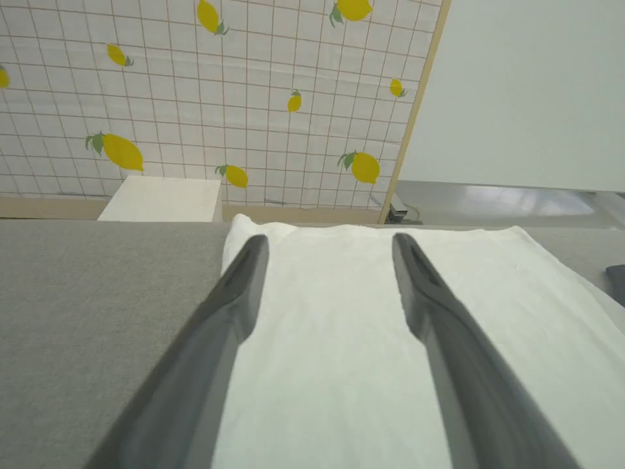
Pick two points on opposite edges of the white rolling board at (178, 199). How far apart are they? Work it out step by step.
Physical span ≈ 23.5 cm
Edge pixels: (112, 197), (220, 201)
Apparent span = √((220 − 112)² + (201 − 197)²) = 108 px
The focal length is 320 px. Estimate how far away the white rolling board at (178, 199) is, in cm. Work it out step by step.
Distance from the camera = focal length × physical span ÷ apparent span = 320 × 23.5 ÷ 108 = 69.6 cm
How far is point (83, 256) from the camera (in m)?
0.27
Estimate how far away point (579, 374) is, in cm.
22.7
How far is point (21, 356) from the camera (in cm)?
19.3
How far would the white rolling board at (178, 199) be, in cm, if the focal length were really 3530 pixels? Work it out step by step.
Distance from the camera = focal length × physical span ÷ apparent span = 3530 × 23.5 ÷ 108 = 768.1 cm
